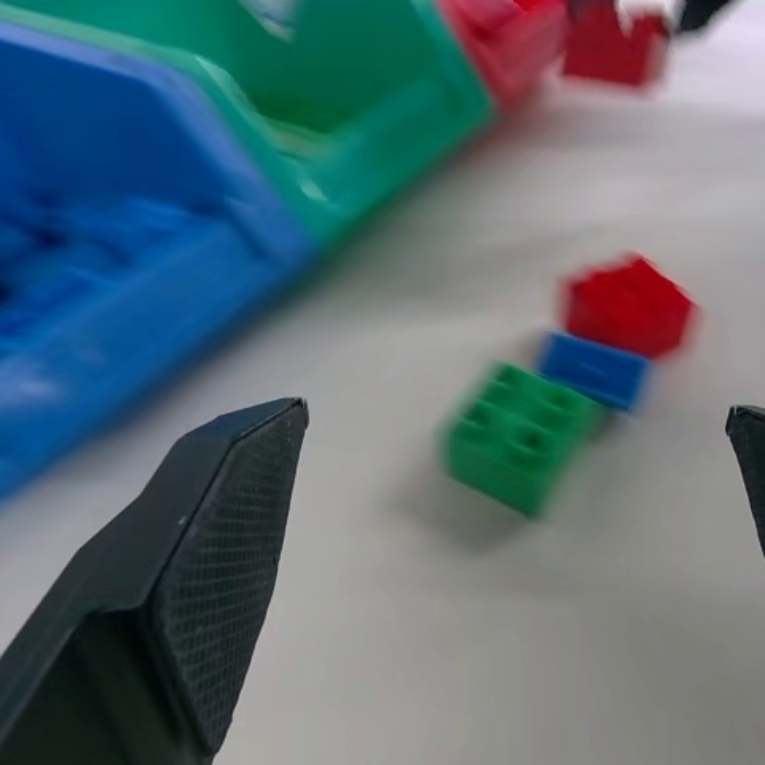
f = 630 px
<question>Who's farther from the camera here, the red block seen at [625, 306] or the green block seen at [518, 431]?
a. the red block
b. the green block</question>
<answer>a.</answer>
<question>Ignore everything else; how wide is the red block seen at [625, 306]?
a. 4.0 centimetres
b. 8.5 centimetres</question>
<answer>a.</answer>
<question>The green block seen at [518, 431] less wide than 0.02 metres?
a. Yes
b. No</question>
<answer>b.</answer>
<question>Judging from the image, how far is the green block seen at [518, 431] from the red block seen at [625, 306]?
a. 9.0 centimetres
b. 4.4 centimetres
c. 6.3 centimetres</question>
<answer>c.</answer>
